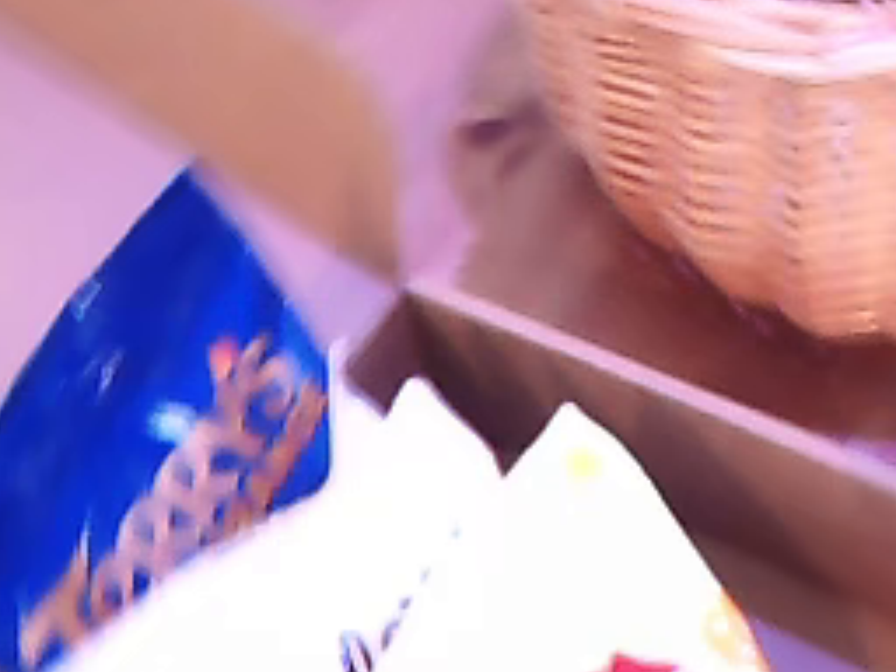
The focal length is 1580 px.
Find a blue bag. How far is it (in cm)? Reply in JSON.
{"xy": [162, 425], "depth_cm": 34.2}
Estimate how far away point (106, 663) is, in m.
0.337
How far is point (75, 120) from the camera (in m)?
0.416
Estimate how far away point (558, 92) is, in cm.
43.8
